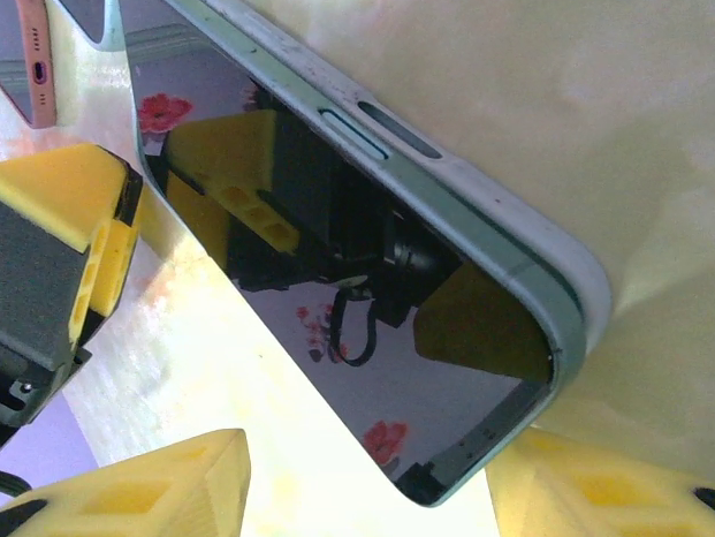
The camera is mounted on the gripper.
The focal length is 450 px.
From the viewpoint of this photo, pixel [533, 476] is 70 mm away.
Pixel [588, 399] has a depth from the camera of 87 mm.
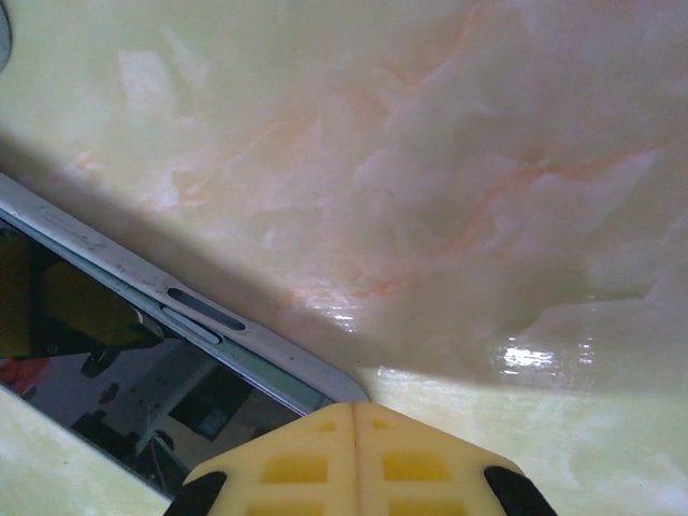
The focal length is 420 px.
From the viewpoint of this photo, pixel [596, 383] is 93 mm away.
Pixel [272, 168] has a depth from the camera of 97 mm.
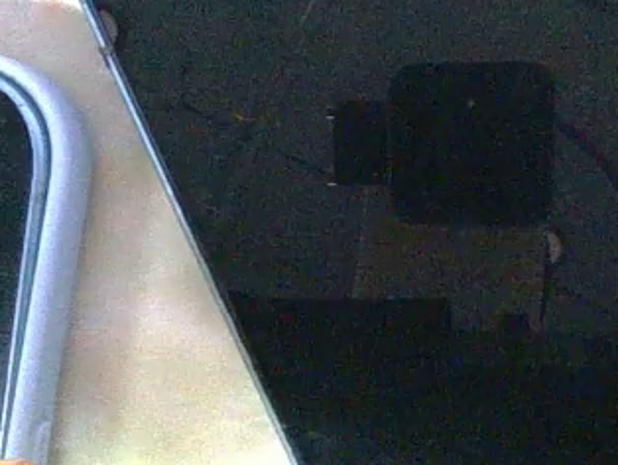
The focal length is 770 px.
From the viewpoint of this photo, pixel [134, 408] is 118 mm away.
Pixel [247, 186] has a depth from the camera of 104 mm.
